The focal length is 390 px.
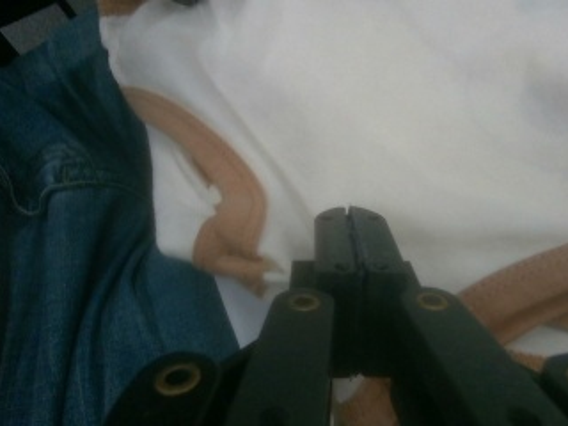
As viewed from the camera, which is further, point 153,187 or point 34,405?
point 34,405

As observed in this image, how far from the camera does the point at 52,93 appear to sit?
0.911 feet

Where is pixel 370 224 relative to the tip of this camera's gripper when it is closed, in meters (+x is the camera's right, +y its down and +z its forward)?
(0.004, -0.004, -0.017)

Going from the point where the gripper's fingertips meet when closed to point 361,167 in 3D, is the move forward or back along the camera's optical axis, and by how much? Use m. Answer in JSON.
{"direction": "forward", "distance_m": 0.023}

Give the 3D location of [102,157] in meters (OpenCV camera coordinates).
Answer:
(-0.115, -0.036, 0.254)

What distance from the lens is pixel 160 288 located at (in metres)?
0.22

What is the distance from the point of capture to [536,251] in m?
0.11

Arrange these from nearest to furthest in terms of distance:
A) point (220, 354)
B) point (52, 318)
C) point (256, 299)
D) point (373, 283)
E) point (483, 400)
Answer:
1. point (483, 400)
2. point (373, 283)
3. point (256, 299)
4. point (220, 354)
5. point (52, 318)

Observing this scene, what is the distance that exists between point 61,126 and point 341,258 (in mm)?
238

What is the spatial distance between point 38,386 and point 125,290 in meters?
0.06

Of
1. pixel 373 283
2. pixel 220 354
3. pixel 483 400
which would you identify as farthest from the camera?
pixel 220 354

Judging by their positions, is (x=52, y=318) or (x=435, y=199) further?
(x=52, y=318)

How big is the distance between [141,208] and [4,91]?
0.13 m

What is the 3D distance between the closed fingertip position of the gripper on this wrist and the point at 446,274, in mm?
34

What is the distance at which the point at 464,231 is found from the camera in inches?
4.70

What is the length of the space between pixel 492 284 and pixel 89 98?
0.29 metres

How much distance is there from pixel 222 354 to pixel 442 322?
0.478 feet

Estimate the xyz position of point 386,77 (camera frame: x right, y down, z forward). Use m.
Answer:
(0.040, -0.053, 0.147)

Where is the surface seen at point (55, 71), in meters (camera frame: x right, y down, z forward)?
(-0.160, -0.100, 0.282)

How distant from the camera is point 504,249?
11.4 centimetres

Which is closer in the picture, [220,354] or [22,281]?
[220,354]

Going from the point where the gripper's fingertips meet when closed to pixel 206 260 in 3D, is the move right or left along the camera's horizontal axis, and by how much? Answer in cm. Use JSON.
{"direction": "left", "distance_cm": 4.0}

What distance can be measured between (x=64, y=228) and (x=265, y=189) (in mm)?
159

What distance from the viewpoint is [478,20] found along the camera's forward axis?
0.14 metres

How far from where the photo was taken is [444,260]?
0.385ft

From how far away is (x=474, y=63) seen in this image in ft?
0.45

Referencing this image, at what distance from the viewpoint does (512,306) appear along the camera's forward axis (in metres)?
0.08
